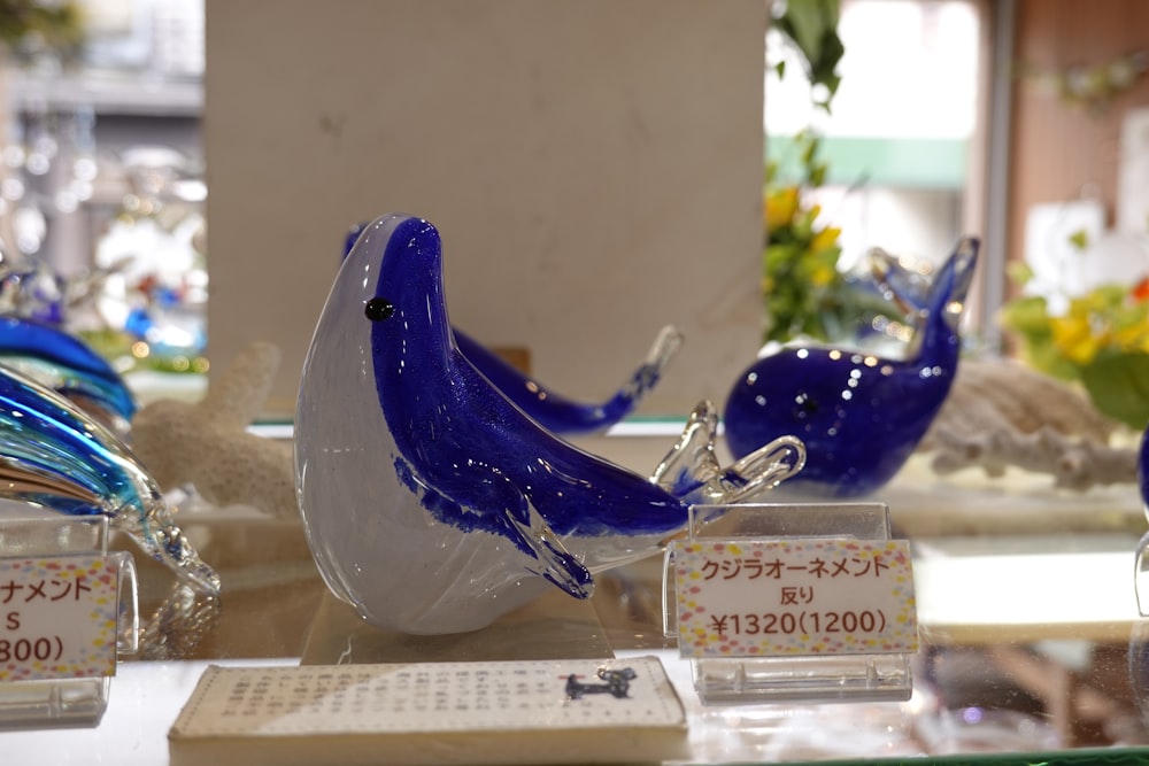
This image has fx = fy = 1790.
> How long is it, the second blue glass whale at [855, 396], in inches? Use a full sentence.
In real life, the second blue glass whale at [855, 396] is about 3.3 in long.
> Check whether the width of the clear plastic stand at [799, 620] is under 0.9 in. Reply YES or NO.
NO
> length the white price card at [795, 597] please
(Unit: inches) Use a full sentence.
From one end to the other, the white price card at [795, 597] is roughly 1.8 in.
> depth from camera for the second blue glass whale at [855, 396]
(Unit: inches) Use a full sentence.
The picture puts the second blue glass whale at [855, 396] at a depth of 18.5 in.
